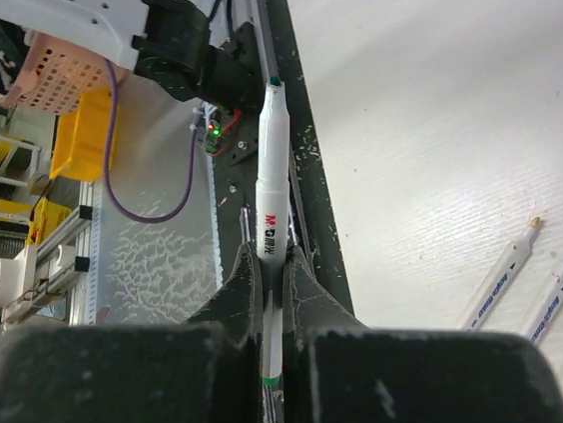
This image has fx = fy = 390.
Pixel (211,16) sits 23 inches from the camera.
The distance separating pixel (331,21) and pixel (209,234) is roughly 11 inches.
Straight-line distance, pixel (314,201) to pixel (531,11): 9 inches.
